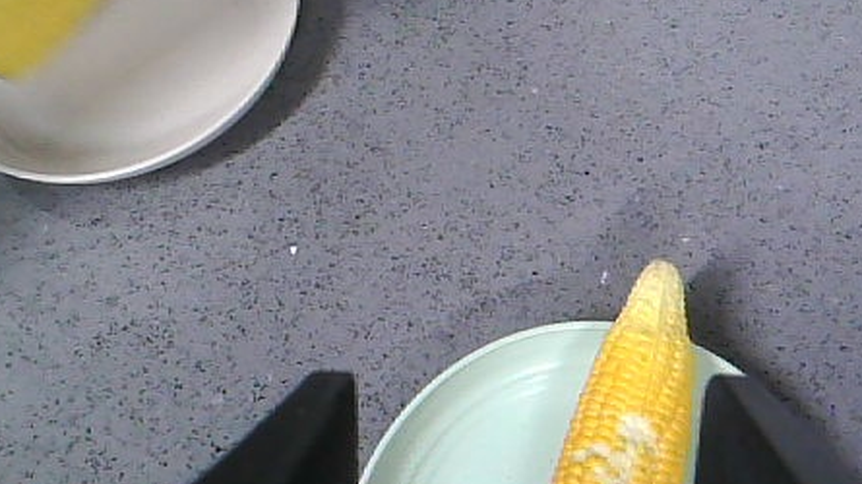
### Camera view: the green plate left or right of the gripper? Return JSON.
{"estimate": "left"}

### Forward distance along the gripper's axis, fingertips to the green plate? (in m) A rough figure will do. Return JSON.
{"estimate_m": 0.23}

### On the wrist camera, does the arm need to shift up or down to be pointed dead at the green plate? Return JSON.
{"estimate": "down"}

